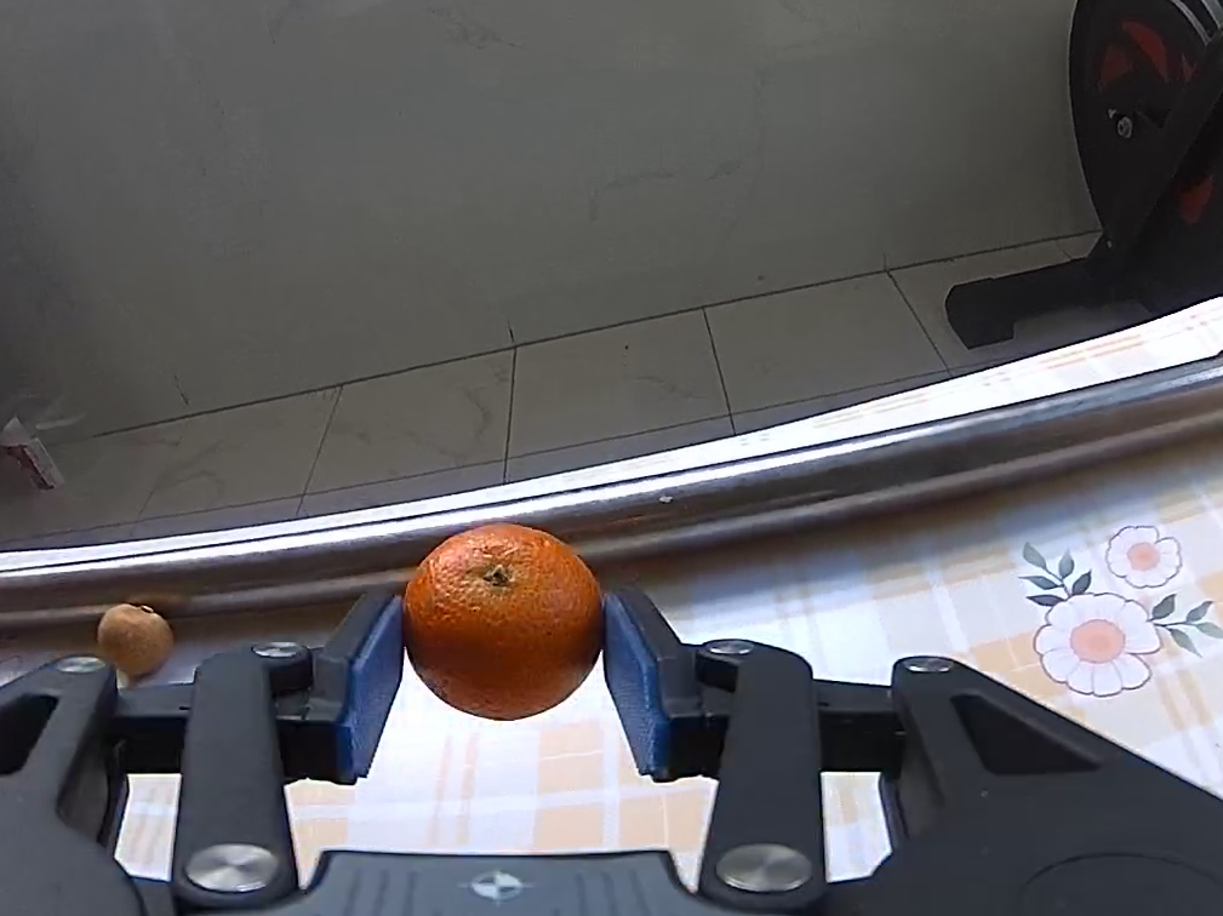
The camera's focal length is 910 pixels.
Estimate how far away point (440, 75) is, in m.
1.181
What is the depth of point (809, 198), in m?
1.232
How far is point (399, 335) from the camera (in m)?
1.410
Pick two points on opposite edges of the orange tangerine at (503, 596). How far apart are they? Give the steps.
Real size ≈ 3.2 cm
Opposite edges: (501, 523), (507, 721)
Size in pixels = √((507 - 501)² + (721 - 523)²) = 198 px
